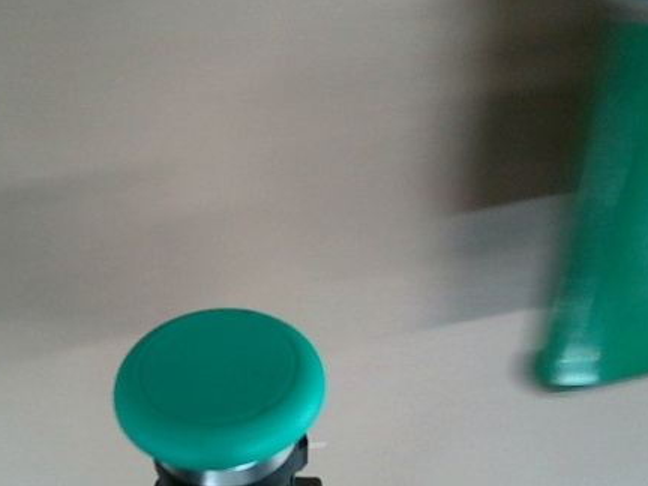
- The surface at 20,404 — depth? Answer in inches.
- Approximately 10.7 inches.
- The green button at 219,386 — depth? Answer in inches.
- Approximately 4.2 inches.
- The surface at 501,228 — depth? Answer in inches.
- Approximately 11.0 inches.
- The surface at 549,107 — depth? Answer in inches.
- Approximately 9.7 inches.
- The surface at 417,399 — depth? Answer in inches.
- Approximately 13.6 inches.
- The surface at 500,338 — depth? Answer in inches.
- Approximately 12.9 inches.
